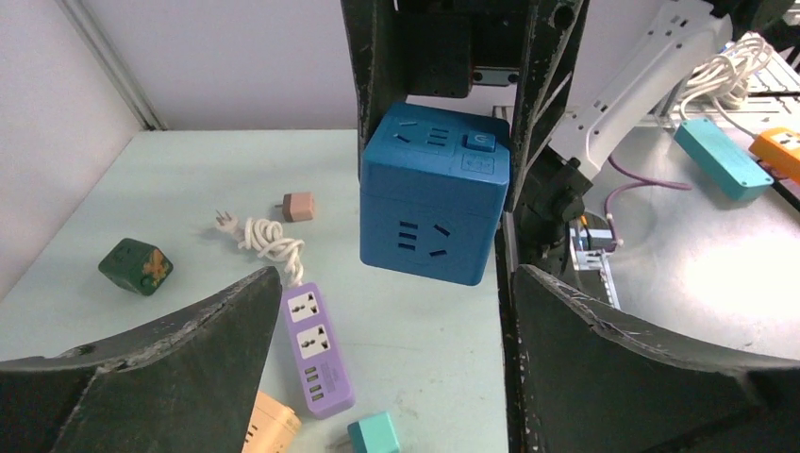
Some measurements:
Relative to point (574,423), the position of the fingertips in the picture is higher.
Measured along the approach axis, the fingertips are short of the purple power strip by 112 millimeters.
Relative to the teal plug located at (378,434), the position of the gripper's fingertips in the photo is higher.
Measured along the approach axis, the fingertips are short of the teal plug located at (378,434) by 16 millimeters.
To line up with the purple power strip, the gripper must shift left.
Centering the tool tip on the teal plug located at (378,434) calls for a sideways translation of 22 millimeters left.
